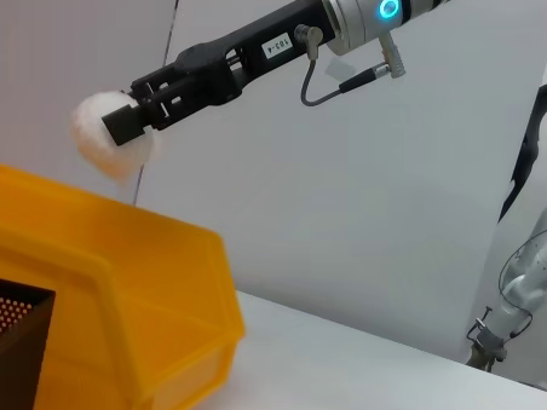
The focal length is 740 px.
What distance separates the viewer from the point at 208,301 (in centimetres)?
50.0

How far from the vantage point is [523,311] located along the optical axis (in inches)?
72.21

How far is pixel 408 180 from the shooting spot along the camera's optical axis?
0.786m

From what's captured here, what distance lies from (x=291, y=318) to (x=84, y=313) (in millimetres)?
400

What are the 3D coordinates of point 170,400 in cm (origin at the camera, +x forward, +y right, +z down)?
(41.6, -5.8, 11.0)

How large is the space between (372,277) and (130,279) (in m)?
0.356

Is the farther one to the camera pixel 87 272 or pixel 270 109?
pixel 270 109

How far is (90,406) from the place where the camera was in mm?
392

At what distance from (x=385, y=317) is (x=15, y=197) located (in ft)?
1.398

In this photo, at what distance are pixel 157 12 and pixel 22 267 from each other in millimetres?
472

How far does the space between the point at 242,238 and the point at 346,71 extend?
21.8 centimetres

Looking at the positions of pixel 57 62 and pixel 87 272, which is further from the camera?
pixel 57 62

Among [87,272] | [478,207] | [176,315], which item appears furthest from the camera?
[478,207]

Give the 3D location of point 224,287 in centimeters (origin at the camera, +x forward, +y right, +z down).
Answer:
(49.9, -3.3, 5.6)

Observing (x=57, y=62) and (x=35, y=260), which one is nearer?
(x=35, y=260)

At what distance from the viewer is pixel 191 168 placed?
2.749ft

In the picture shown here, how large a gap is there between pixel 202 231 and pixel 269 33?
0.452ft

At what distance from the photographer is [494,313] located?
1910 mm

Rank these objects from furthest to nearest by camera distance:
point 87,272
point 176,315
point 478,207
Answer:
point 478,207 → point 176,315 → point 87,272

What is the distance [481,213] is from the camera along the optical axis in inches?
30.43

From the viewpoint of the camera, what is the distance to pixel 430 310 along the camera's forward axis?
795mm

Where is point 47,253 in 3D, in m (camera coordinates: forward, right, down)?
(0.384, -0.115, 0.025)

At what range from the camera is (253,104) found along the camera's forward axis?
81.5 centimetres
